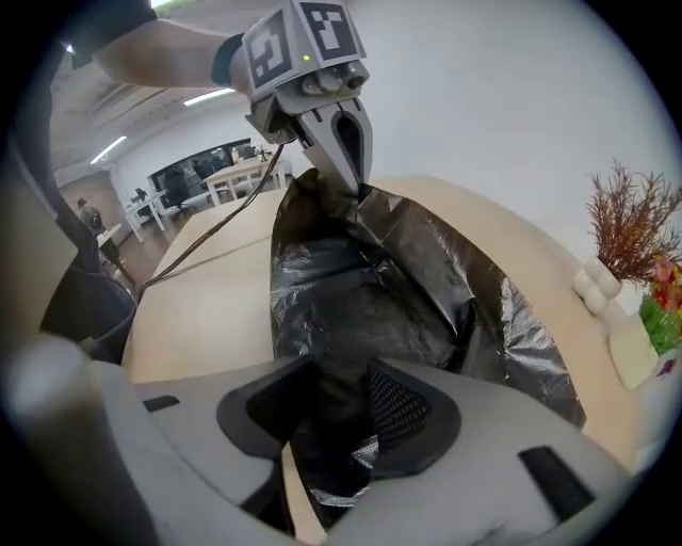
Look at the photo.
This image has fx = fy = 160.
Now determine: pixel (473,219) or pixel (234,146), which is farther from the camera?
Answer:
Pixel (234,146).
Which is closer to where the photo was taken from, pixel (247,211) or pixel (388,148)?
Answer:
Pixel (247,211).
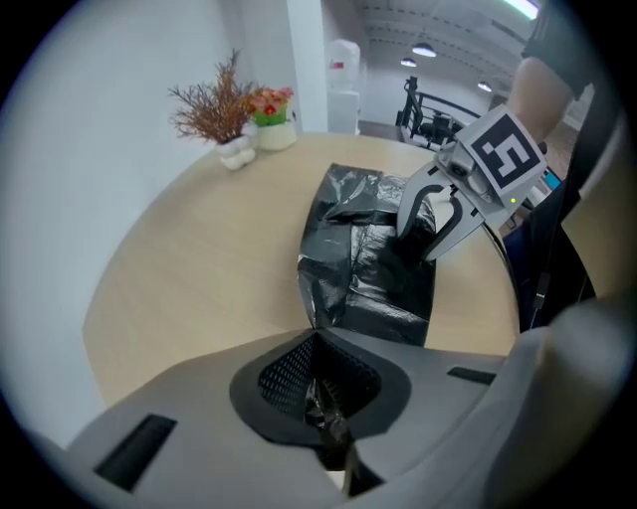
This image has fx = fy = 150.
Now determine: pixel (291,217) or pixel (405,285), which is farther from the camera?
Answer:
Pixel (291,217).
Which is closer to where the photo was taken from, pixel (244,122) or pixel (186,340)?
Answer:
Pixel (186,340).
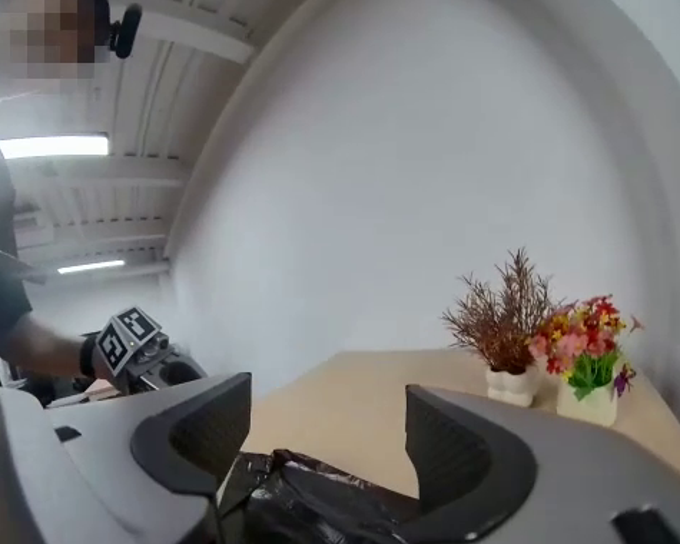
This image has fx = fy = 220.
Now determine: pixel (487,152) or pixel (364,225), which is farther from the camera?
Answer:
Pixel (364,225).
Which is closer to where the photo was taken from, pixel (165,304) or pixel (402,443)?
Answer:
Pixel (402,443).
